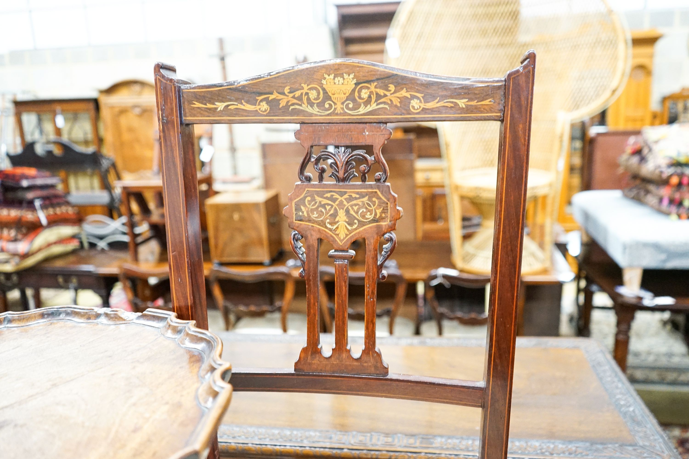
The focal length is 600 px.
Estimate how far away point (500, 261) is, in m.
0.720
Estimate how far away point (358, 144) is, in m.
0.719
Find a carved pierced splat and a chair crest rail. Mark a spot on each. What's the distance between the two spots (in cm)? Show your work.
Carved pierced splat: pixel (340, 230), depth ≈ 74.5 cm
Chair crest rail: pixel (344, 95), depth ≈ 70.8 cm
Offset across the image ≈ 15.9 cm
Depth offset = 74.5 − 70.8 = 3.7 cm
Total distance = √(offset across the image² + depth offset²) = √(15.9² + 3.7²) = 16.3 cm
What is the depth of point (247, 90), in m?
0.718
